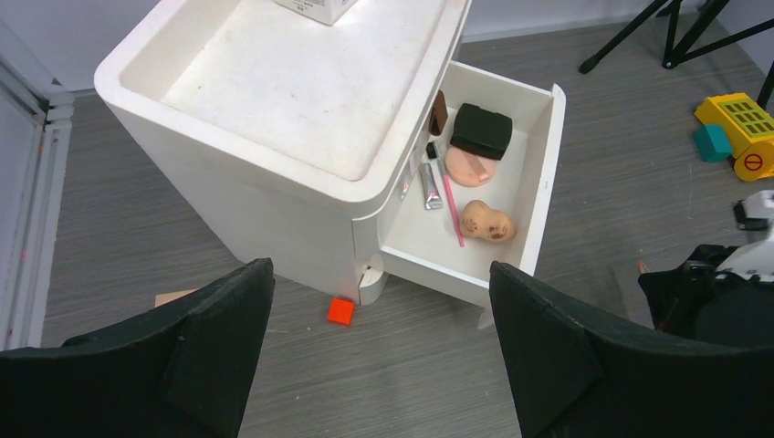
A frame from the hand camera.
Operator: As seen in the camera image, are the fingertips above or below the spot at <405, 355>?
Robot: Above
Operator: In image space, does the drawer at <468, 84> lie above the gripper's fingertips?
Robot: Yes
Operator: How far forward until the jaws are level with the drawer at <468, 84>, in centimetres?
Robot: 32.6 cm
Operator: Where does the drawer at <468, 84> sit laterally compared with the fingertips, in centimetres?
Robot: Right 9.6 cm
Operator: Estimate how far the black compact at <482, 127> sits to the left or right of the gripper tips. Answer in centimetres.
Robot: Right 11.1 cm
